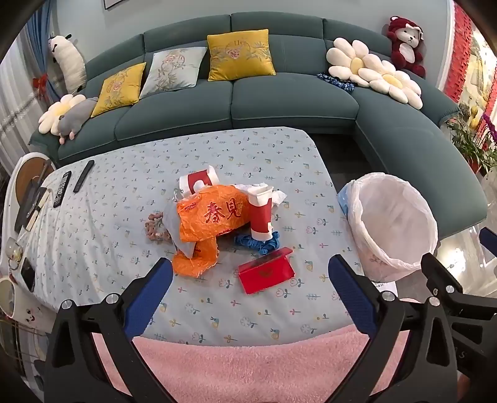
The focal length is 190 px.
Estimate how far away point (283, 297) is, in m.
0.282
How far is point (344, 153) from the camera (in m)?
1.139
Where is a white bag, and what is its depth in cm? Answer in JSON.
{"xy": [392, 223], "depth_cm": 43.6}
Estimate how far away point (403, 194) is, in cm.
38.0
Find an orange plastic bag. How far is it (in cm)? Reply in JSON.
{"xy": [220, 209], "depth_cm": 30.8}
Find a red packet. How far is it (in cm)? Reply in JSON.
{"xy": [257, 274], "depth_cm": 30.5}
